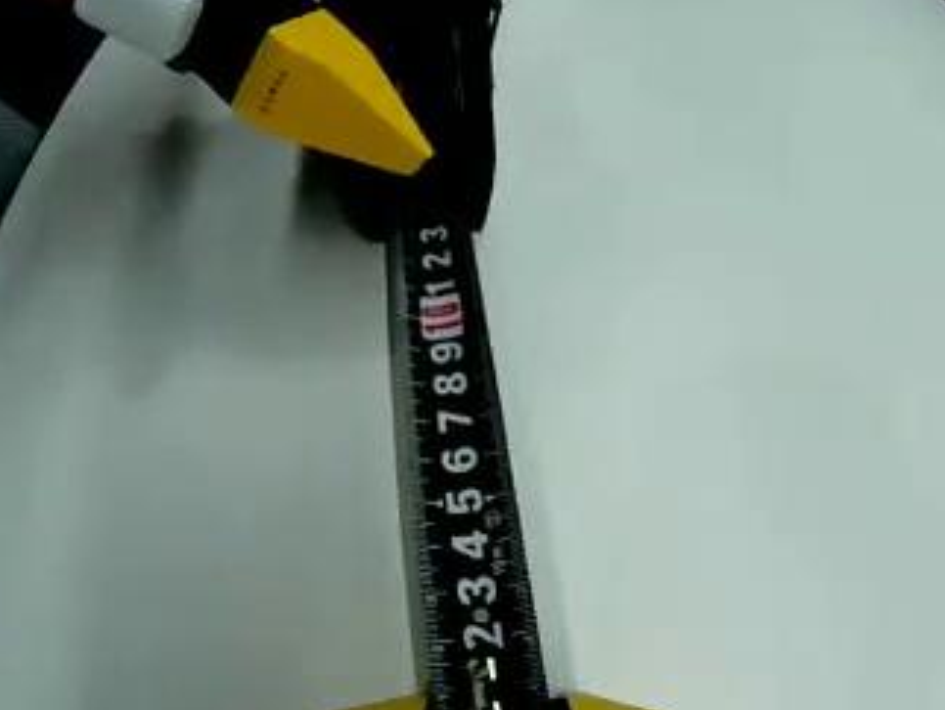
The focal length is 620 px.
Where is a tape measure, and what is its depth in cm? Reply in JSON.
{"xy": [473, 608], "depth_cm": 11.5}
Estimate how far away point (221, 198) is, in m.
0.206
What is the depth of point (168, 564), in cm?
14.5
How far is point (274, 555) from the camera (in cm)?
14.6
